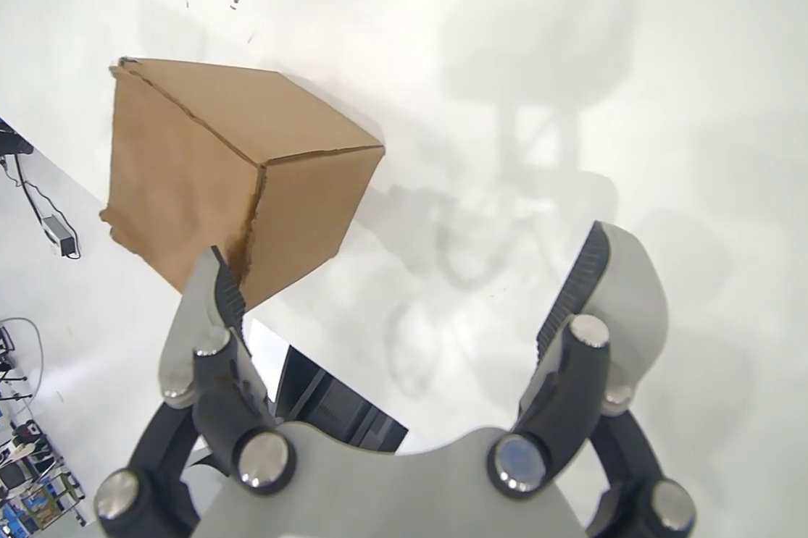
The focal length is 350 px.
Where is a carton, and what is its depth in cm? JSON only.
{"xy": [232, 186], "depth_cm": 10.9}
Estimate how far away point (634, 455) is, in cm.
7.0
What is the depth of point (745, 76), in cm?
11.0
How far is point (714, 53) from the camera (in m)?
0.112
